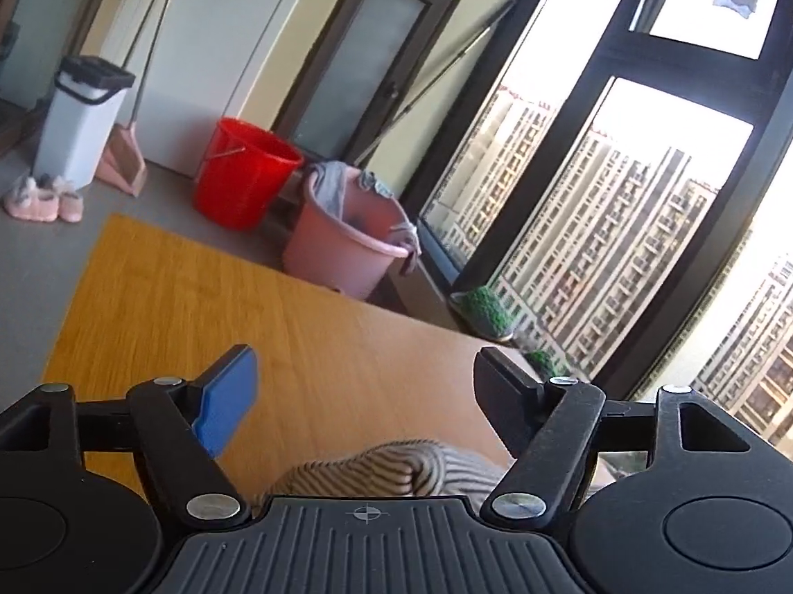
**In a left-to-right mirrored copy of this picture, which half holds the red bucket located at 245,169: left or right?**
Right

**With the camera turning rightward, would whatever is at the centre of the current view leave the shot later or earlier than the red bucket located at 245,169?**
Later

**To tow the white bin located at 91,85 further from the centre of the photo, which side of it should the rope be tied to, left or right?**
Left

